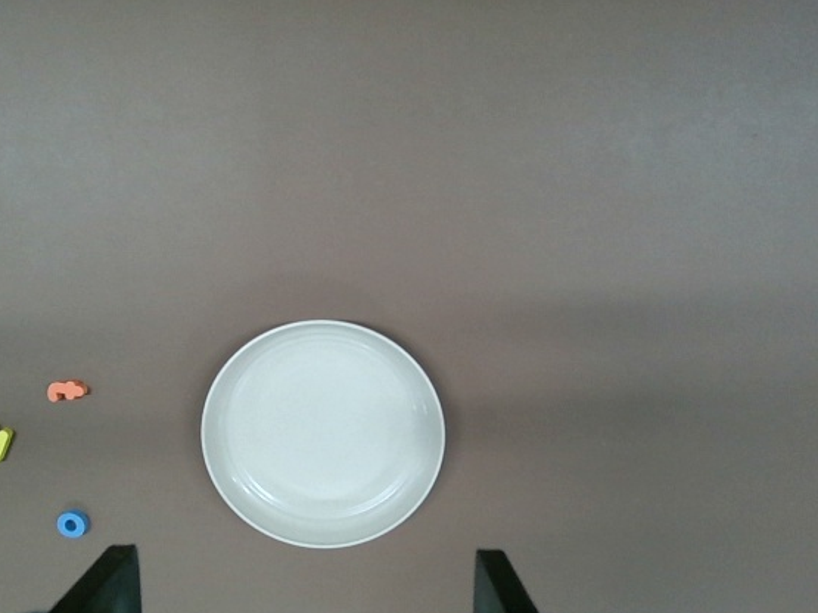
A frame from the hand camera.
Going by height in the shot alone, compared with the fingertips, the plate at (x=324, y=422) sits higher.
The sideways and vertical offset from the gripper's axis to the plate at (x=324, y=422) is 0.3 in to the left and 1.4 in down.
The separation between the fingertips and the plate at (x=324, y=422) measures 12.6 in.
